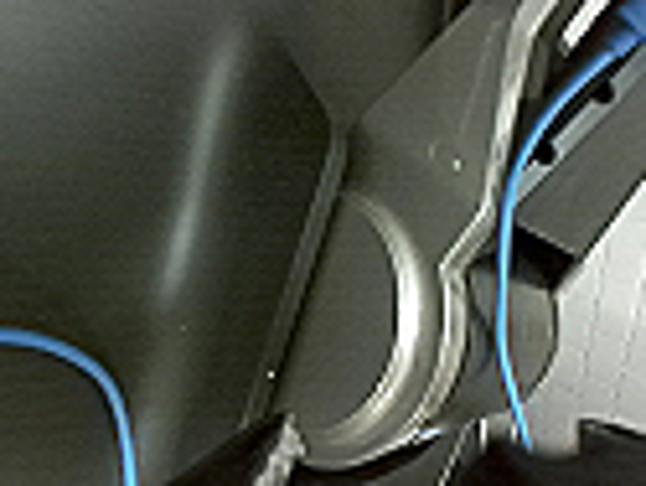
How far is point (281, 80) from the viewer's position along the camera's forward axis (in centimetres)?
19.7

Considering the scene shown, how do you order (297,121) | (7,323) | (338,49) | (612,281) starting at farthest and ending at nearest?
(612,281), (338,49), (297,121), (7,323)

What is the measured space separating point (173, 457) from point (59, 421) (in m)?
0.049

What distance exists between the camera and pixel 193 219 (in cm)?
19.1

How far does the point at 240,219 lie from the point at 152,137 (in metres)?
0.045

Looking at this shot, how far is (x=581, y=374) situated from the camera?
3.689ft

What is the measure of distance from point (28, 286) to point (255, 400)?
91 millimetres

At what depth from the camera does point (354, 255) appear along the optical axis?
0.601ft

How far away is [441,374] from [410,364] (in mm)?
12

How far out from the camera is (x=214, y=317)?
0.193 m

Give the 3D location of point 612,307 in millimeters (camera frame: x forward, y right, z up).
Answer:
(978, 630, -141)

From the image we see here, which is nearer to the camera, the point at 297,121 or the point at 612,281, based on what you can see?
the point at 297,121

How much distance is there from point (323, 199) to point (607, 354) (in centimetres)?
111.4

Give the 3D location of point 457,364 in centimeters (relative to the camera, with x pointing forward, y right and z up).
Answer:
(17.3, 5.1, -4.6)

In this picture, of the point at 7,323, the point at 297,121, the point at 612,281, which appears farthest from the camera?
the point at 612,281

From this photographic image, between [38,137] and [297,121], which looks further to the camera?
[297,121]

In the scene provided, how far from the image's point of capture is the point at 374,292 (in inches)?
6.92

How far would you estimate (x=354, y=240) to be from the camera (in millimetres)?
184

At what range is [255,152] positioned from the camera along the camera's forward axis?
0.194 meters

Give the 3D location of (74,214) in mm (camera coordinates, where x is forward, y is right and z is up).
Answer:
(161, -84, 10)

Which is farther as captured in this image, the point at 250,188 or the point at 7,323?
the point at 250,188

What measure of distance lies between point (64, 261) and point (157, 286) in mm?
36

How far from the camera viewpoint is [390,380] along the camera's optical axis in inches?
6.62
